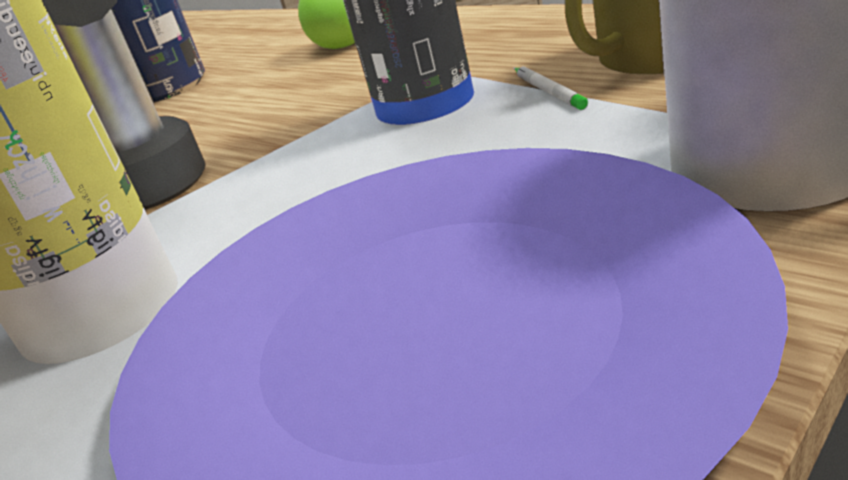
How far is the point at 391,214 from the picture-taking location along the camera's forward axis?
13.66 inches

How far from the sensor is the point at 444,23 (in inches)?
17.12

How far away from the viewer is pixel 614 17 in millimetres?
439

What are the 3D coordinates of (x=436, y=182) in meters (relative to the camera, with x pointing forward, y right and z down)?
(0.357, 0.006, -0.028)

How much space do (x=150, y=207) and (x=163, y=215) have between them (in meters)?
0.024

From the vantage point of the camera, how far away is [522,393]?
23.6 centimetres

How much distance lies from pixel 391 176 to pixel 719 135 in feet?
0.505

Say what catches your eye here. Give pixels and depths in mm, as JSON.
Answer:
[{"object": "plate", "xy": [465, 332], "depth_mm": 269}]

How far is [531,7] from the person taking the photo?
618 mm

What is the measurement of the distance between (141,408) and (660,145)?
0.849 feet

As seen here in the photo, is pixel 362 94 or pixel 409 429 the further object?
pixel 362 94

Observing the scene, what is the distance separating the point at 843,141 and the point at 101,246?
295 millimetres

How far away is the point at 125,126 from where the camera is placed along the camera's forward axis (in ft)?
1.421

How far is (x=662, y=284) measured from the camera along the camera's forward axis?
0.258 metres

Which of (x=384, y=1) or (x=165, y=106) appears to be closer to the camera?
(x=384, y=1)

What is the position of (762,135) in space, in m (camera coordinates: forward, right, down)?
(0.280, 0.127, -0.039)

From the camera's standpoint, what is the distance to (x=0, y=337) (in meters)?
0.353
